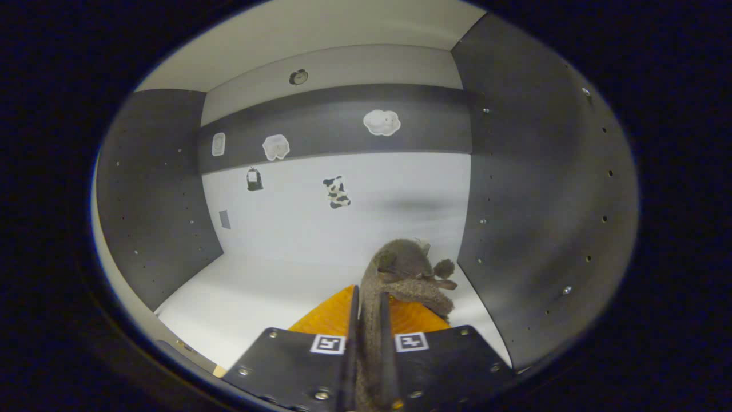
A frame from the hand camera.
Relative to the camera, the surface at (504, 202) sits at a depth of 6 inches.
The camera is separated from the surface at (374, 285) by 5 inches.
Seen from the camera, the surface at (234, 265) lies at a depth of 12 inches.
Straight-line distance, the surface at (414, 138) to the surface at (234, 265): 17 inches.
